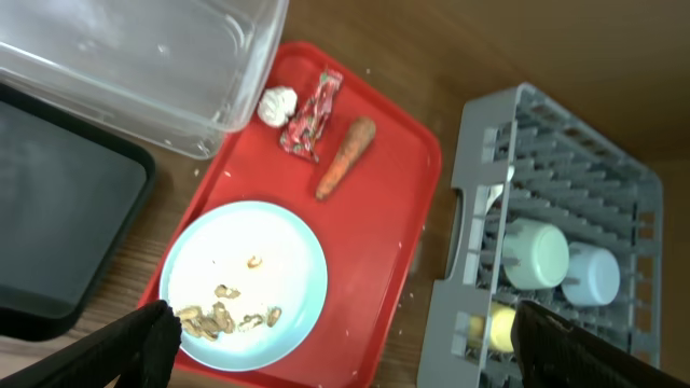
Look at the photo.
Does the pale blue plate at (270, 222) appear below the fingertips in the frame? No.
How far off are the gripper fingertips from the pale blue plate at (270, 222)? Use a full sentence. The gap between the jaw tips and the pale blue plate is about 13.0 inches.
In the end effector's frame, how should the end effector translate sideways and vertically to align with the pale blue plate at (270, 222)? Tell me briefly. Go 3.5 inches to the left and 5.5 inches down.
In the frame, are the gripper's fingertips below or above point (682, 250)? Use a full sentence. The gripper's fingertips appear below point (682, 250) in the frame.
